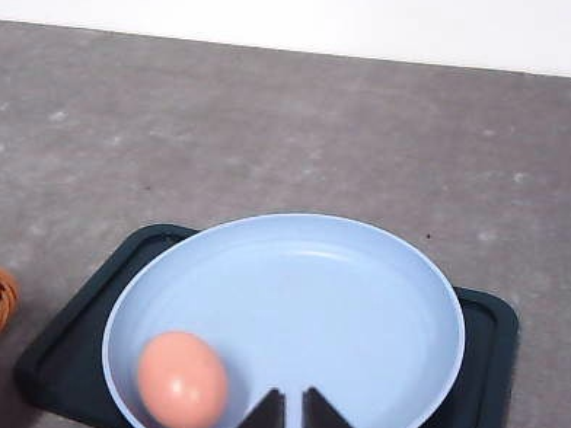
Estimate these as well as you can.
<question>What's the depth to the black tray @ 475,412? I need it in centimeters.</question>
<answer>Depth: 34.3cm.</answer>
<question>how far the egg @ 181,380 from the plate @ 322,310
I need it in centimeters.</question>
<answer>Close to 11.2cm.</answer>
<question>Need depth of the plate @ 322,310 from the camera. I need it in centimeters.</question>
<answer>I'd say 40.0cm.</answer>
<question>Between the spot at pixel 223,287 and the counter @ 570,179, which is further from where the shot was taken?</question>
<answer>The counter @ 570,179 is further.</answer>
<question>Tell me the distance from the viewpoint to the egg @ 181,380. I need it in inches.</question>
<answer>About 12.6in from the camera.</answer>
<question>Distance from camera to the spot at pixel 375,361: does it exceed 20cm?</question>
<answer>yes</answer>
